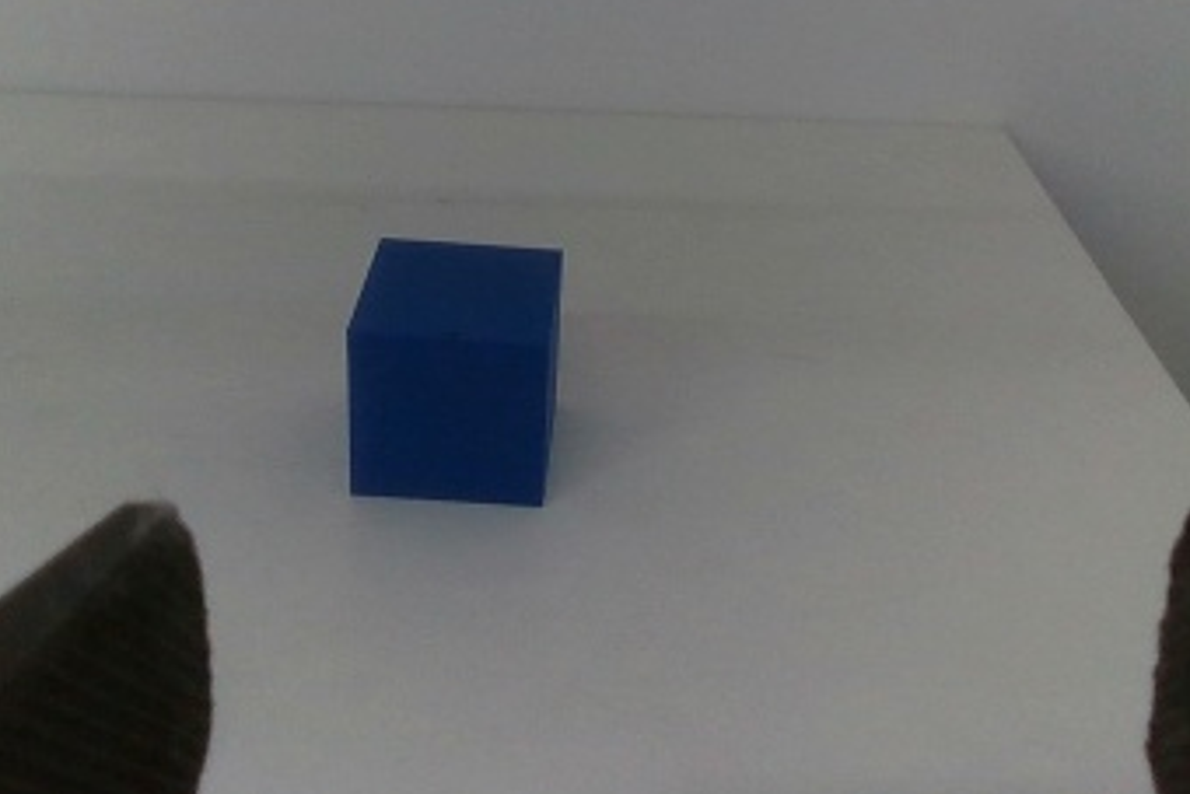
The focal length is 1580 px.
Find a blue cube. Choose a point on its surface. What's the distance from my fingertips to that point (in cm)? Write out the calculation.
Where the fingertips would meet: pixel (697, 607), depth ≈ 11.9 cm
Blue cube: pixel (456, 316), depth ≈ 40.3 cm
Forward = object depth - fingertip depth = 40.3 - 11.9 = 28.4 cm
Right of the fingertips ≈ -4.6 cm
Down from the fingertips ≈ 0.2 cm
Total distance = √(forward² + right² + down²) = √(28.4² + (-4.6)² + 0.2²) = 28.8 cm
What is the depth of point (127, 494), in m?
0.408
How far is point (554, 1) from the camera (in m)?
0.649
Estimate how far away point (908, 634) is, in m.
0.387
